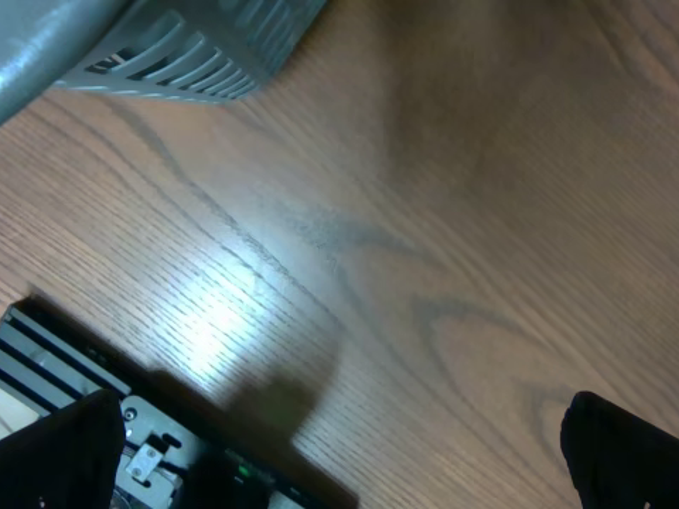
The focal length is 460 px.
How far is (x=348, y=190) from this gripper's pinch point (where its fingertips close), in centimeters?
24.6

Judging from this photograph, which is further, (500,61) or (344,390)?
(344,390)

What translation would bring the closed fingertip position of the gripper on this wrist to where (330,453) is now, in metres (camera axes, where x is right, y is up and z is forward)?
(-0.007, -0.124, 0.269)

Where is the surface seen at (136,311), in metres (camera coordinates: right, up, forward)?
(-0.154, -0.043, 0.347)

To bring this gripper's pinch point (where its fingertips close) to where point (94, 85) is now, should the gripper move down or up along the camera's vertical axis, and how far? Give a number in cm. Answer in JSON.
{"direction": "up", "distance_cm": 8.0}

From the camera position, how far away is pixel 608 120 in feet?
1.04

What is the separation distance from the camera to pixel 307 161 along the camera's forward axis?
325 millimetres

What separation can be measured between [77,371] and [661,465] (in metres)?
0.37

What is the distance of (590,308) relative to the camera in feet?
1.11

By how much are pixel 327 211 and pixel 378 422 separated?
0.555 ft

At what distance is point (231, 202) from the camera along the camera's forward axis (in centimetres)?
33.1

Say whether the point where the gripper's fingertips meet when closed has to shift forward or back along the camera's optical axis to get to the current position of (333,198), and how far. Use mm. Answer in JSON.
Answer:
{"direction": "forward", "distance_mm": 234}

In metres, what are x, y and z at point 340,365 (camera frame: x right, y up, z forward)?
(0.000, -0.085, 0.351)

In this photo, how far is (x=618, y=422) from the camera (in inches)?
3.02

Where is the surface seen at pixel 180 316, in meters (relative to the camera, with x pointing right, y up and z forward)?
(-0.120, -0.046, 0.347)

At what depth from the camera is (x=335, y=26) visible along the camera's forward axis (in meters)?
0.31

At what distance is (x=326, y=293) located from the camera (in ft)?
1.12

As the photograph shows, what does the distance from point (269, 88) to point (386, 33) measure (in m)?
0.09

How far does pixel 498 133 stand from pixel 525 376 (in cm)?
18.3

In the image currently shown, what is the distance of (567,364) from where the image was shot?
1.140ft

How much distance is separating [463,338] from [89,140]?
308mm

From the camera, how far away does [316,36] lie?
12.22 inches

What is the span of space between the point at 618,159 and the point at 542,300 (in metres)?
0.11

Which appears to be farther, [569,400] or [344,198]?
[569,400]
